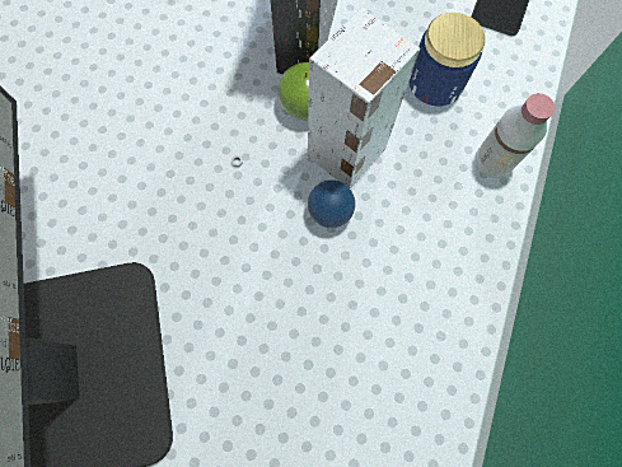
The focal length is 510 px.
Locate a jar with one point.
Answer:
(447,59)

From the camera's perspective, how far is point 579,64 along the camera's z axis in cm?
165.7

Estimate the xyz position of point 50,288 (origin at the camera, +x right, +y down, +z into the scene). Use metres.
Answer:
(-0.297, 0.062, 0.587)

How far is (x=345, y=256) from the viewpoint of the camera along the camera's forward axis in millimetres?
612

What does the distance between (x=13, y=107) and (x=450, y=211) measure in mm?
494

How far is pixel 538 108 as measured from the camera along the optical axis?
0.519 meters

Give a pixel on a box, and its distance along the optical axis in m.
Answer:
(356, 94), 0.440 m

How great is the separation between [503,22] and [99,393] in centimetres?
69.6

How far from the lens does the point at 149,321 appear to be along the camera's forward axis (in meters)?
0.578

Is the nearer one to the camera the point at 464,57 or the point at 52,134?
the point at 464,57

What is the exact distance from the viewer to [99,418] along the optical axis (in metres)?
0.549

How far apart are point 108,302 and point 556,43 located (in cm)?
67.9

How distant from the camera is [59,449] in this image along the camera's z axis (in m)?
0.540

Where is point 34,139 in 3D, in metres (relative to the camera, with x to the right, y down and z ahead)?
(-0.351, -0.120, 0.650)

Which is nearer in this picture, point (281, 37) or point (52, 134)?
point (281, 37)

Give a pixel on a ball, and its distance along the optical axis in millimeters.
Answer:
(331,204), 572 millimeters

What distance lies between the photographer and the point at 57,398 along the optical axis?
0.509 m

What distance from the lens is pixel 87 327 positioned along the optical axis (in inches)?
22.66

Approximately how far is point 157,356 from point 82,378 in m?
0.082
